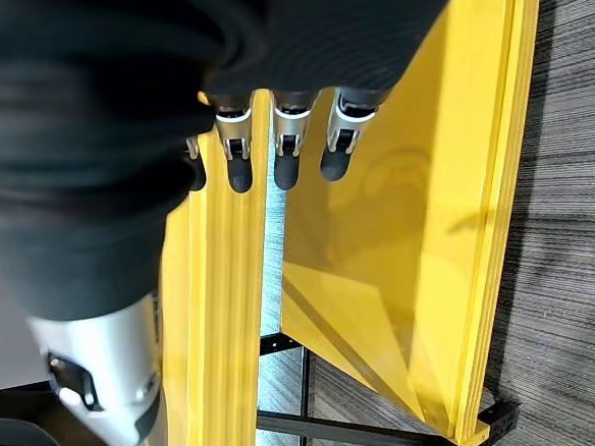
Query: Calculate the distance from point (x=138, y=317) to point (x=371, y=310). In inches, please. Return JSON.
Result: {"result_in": 18.1}
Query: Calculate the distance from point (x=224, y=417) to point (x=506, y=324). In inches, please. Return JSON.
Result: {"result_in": 18.1}
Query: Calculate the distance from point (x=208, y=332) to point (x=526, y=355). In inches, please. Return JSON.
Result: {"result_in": 19.3}
